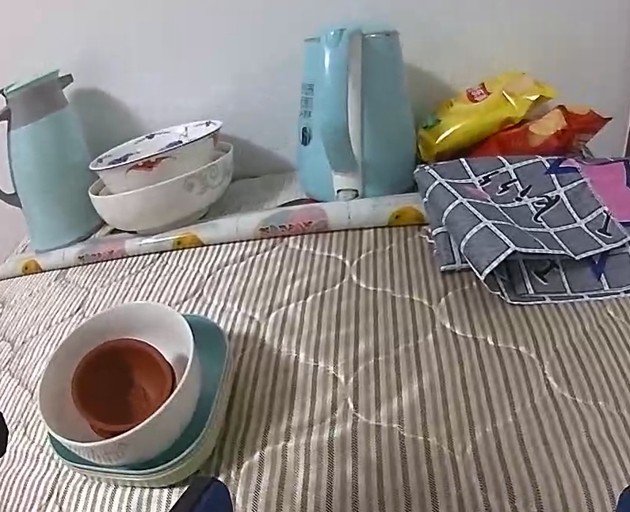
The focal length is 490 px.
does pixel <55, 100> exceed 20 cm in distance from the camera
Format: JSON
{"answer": true}

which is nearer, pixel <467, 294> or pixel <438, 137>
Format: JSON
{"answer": "pixel <467, 294>"}

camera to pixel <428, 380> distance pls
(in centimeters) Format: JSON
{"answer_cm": 33.9}

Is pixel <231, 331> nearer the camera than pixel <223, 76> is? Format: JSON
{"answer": true}

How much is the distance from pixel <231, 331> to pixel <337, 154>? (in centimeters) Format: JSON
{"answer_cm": 20.6}

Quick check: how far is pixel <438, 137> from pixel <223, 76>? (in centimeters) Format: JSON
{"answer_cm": 31.1}

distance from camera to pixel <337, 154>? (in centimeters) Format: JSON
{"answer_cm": 49.5}

